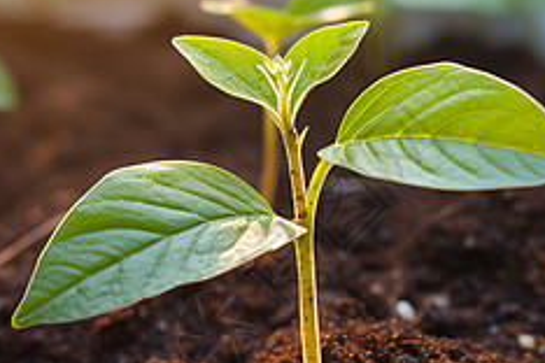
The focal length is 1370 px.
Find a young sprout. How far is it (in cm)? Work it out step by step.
Position in the image: (243, 226)
Endpoints: (15, 315), (527, 96)
Apparent span = √((527 − 15)² + (315 − 96)²) = 557 px
Real span ≈ 10.5 cm
Distance from the camera = focal length × real span / apparent span = 1370 × 10.5 / 557 = 25.8 cm
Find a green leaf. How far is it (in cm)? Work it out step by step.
Position in the image: (147, 240)
Endpoints: (15, 312), (262, 198)
Apparent span = √((262 − 15)² + (312 − 198)²) = 272 px
Real span ≈ 5.1 cm
Distance from the camera = focal length × real span / apparent span = 1370 × 5.1 / 272 = 25.7 cm
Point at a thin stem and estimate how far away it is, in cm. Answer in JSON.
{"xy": [308, 317], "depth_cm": 28.1}
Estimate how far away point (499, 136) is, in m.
0.256
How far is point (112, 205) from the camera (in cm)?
25.6
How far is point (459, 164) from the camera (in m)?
0.257
